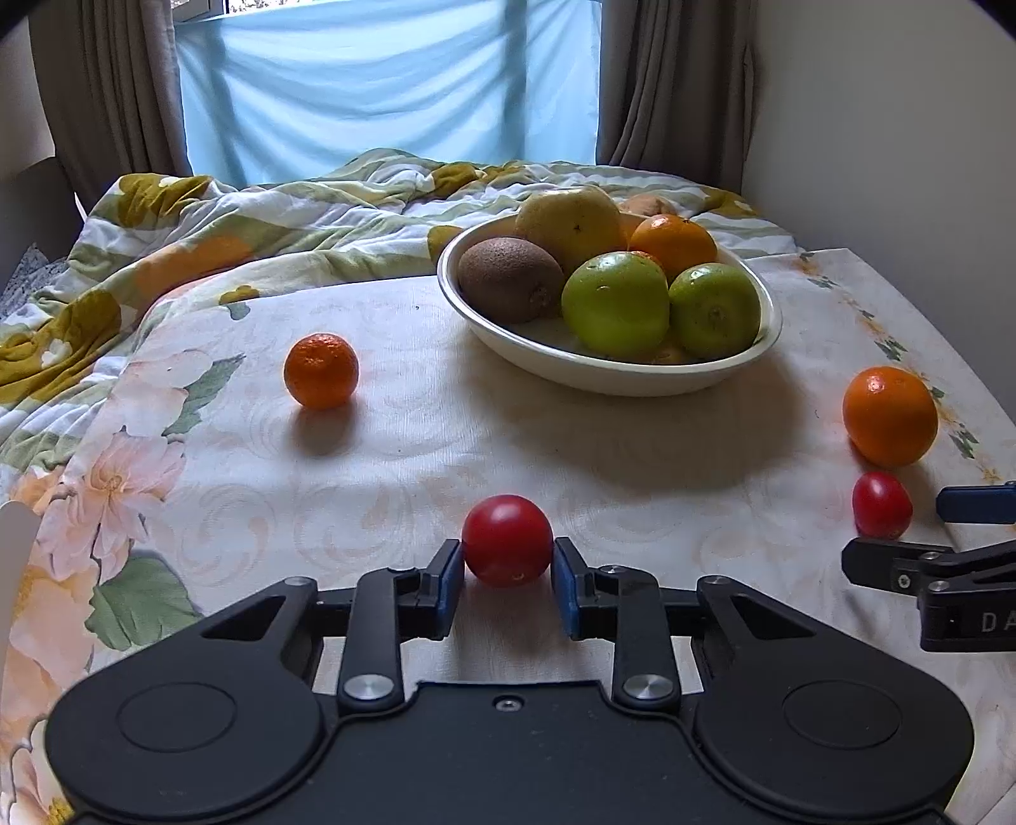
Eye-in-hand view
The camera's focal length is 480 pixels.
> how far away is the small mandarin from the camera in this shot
About 8.0 inches
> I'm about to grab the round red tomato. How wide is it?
About 1.1 inches
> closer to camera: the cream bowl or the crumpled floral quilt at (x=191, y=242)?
The cream bowl
